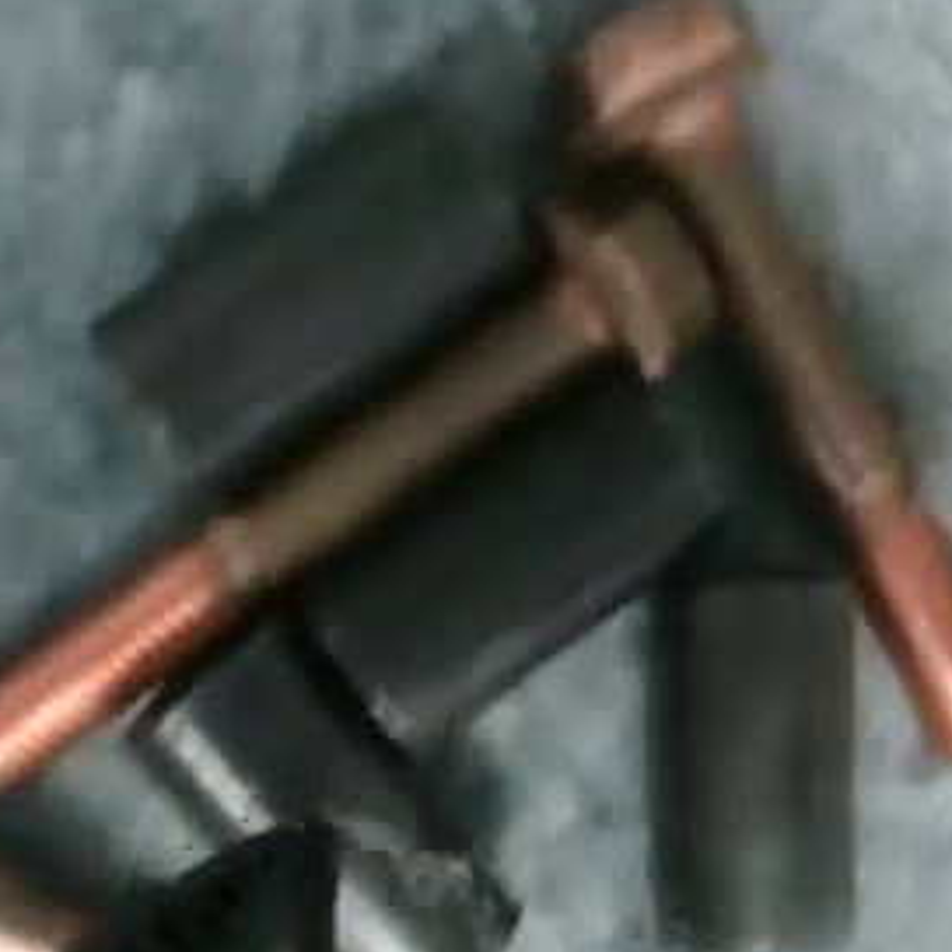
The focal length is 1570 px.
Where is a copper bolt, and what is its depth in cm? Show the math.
Position in the image: (663, 71)
Edges: (638, 7), (936, 744)
Apparent size = sqrt((936 - 638)^2 + (744 - 7)^2) = 795 px
Actual size ≈ 7.0 cm
Depth = focal length * actual size / apparent size = 1570 * 7.0 / 795 = 13.8 cm
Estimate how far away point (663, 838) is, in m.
0.138
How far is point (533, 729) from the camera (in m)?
0.144
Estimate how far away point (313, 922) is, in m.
0.115
